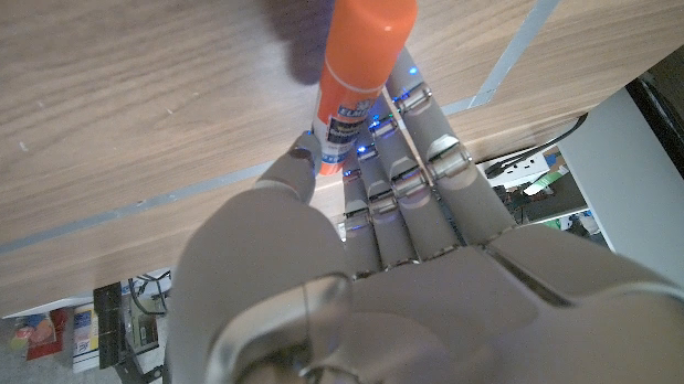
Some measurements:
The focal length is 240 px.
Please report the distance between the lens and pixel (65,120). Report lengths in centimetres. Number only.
13.5
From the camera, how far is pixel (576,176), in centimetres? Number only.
112.7
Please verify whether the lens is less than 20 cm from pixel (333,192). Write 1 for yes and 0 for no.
0
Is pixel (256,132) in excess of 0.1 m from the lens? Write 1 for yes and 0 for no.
1
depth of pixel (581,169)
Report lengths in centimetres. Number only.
112.6
